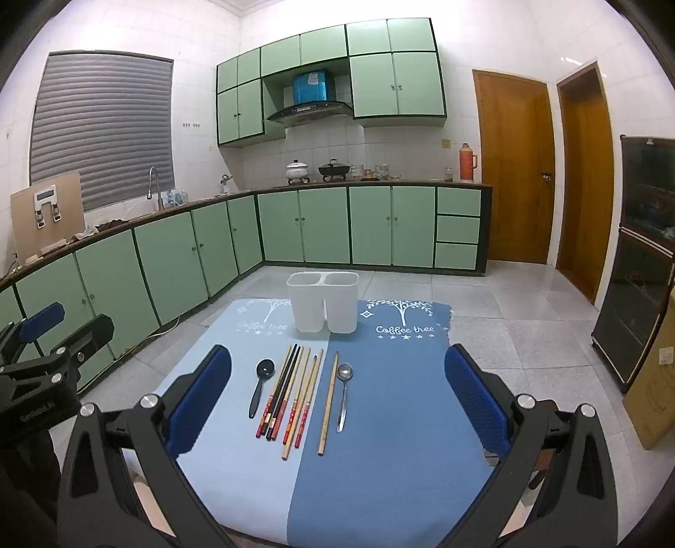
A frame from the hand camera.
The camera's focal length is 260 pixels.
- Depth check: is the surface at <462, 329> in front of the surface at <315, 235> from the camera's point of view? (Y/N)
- Y
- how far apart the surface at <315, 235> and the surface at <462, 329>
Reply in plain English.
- Straight-line distance, the surface at <315, 235> to the surface at <462, 329>: 1.5 m.
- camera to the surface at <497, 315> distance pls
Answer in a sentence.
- From the viewpoint of this photo, the surface at <497, 315> is 1.5 m away.
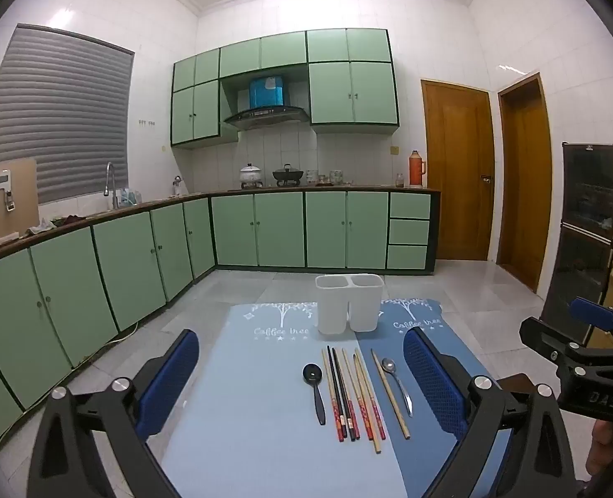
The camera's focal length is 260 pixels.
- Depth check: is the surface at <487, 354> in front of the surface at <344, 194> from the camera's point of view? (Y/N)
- Y
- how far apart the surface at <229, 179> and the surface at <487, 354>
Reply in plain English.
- Straight-line distance, the surface at <229, 179> to the surface at <487, 354>: 2.9 m.
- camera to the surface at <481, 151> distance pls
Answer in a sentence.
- From the viewpoint of this photo, the surface at <481, 151> is 2.2 m away.
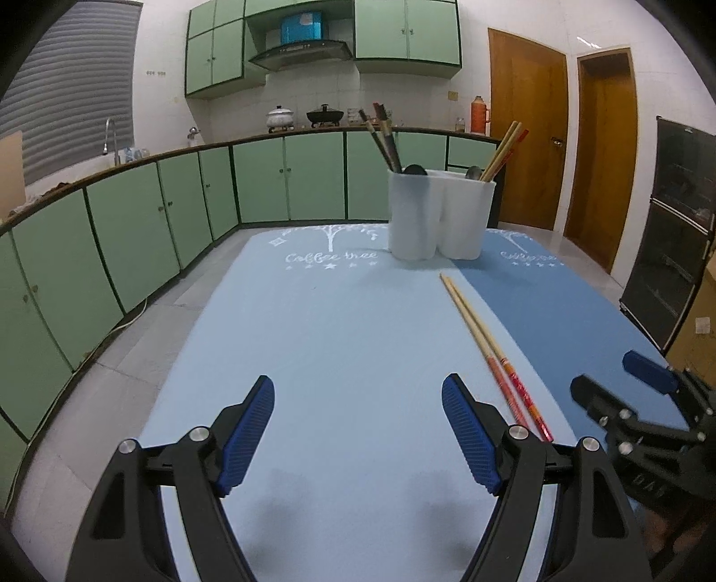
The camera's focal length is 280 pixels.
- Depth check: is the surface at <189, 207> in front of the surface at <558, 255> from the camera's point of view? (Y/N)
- Y
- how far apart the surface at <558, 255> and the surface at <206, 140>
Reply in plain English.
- Straight-line distance, the surface at <558, 255> to the surface at <206, 140>: 3.4 m.
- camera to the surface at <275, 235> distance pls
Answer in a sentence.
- From the viewpoint of this photo, the surface at <275, 235> is 0.5 m away.
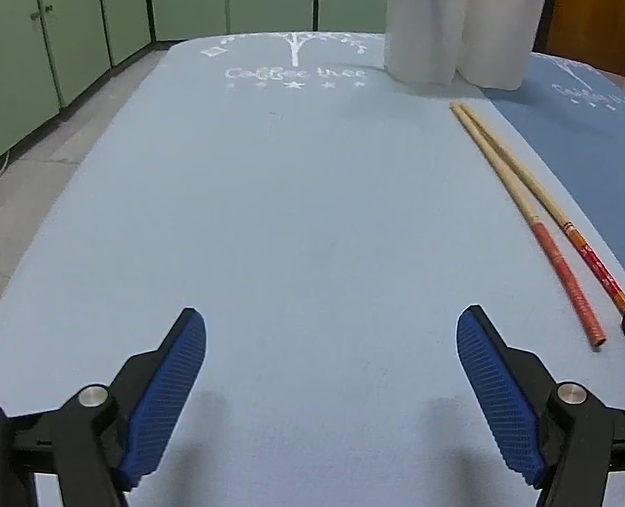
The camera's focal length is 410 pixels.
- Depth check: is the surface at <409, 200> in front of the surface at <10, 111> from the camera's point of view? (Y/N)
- Y
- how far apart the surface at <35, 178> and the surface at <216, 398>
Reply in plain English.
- Straight-line distance, the surface at <35, 178> to the surface at <216, 398>: 1.4 m.
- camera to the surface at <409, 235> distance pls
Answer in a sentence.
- From the viewpoint of this photo, the surface at <409, 235> is 0.2 m away.
